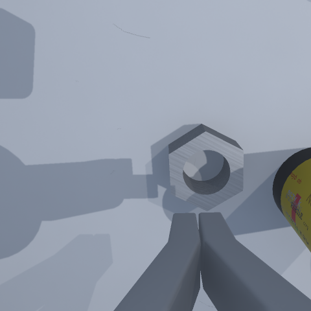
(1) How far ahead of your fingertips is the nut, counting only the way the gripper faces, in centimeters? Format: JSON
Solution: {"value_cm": 6.5}
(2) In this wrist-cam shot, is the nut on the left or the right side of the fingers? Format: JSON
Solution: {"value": "right"}
